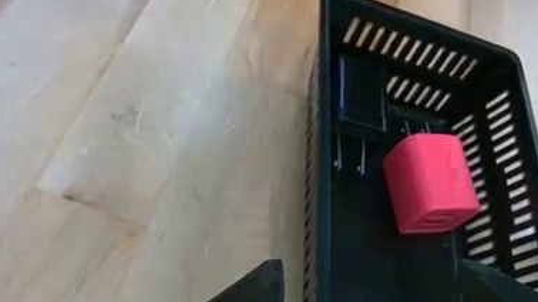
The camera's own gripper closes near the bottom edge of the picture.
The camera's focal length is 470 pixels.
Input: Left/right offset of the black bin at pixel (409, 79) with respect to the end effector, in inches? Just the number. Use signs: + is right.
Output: 1.1
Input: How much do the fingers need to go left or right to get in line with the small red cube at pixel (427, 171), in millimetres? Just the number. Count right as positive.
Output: 31
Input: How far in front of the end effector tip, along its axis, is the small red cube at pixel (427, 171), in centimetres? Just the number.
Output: 10.9
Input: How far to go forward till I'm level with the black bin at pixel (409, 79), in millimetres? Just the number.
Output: 162
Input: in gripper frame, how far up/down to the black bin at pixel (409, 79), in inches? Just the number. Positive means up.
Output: 1.3
